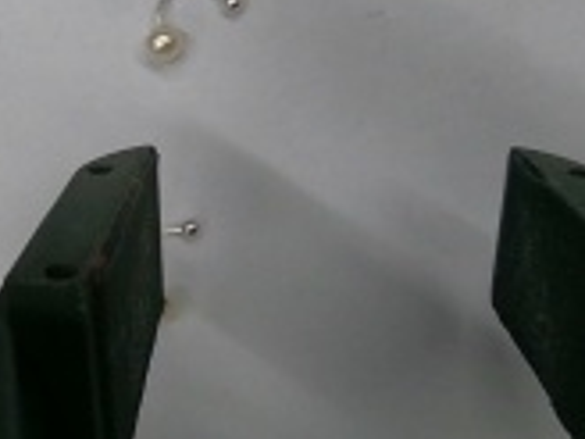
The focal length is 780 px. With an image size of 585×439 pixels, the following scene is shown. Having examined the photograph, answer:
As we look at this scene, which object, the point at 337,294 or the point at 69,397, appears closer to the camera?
the point at 69,397

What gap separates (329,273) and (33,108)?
0.054 metres

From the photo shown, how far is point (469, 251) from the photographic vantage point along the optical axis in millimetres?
122

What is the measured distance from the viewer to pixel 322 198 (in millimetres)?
122

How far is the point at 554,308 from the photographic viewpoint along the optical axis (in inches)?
3.40

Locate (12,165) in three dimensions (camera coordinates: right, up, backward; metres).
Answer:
(-0.045, 0.009, -0.122)

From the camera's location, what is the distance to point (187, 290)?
0.122m

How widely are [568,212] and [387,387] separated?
4.9 centimetres

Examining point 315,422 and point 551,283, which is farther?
point 315,422

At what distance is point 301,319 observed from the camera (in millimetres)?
122

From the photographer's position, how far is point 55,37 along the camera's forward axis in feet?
0.401

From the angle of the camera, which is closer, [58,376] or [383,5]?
[58,376]

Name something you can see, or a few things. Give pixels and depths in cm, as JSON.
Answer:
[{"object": "small pearl earring", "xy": [162, 44], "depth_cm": 12.2}]

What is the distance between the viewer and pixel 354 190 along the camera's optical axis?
122 mm

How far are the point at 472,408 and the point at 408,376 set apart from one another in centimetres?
1.1

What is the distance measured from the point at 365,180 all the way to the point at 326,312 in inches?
0.85

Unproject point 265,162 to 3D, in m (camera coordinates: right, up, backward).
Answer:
(-0.004, 0.009, -0.122)

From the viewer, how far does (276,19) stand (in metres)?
0.122
